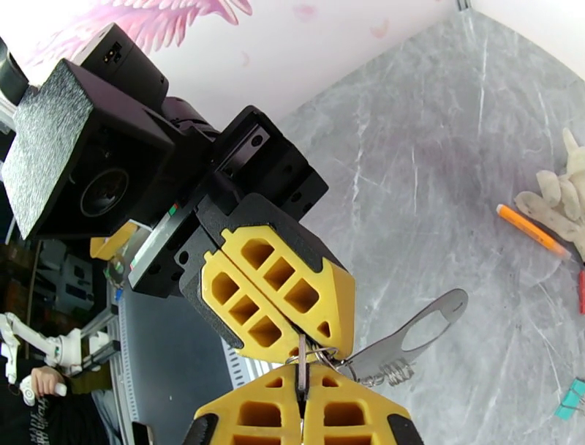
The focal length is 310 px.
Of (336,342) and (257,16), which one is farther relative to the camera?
(257,16)

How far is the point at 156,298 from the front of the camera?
64.0 centimetres

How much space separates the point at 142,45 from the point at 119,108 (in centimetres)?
58.8

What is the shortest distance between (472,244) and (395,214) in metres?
0.13

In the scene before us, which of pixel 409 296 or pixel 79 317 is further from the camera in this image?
pixel 79 317

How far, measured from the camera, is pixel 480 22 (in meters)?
0.50

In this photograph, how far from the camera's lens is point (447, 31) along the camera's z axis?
541 millimetres

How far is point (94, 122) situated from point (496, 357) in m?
0.41

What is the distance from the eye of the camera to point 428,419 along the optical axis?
29.8 cm

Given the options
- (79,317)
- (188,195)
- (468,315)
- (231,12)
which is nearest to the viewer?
(188,195)

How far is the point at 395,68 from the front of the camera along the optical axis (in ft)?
1.86

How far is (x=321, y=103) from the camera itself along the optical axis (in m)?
0.63

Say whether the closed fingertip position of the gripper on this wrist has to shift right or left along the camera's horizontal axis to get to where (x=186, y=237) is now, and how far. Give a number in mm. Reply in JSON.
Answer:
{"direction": "left", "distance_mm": 53}

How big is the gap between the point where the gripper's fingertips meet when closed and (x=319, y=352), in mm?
15

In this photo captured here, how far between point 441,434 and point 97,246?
39.83 inches

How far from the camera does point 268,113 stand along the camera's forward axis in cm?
69.5

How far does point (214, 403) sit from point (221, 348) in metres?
0.48

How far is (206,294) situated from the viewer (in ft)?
0.38

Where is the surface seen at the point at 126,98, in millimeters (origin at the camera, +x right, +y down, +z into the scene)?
(-57, -41, 82)

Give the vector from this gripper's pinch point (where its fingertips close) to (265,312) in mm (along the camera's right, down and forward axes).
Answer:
(-15, -16, 21)

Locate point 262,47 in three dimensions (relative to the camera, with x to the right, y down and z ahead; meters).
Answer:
(-0.080, -0.374, 0.574)

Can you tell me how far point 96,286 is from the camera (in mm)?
2329

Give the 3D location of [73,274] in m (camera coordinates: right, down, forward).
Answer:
(-2.146, 0.470, 2.265)

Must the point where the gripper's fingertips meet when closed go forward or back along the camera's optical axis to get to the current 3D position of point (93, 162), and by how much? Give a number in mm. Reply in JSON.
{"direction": "back", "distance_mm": 26}

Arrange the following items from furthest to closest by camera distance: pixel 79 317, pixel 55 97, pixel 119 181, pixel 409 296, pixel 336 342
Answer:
pixel 79 317 → pixel 409 296 → pixel 336 342 → pixel 119 181 → pixel 55 97

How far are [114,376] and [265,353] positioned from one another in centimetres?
78.5
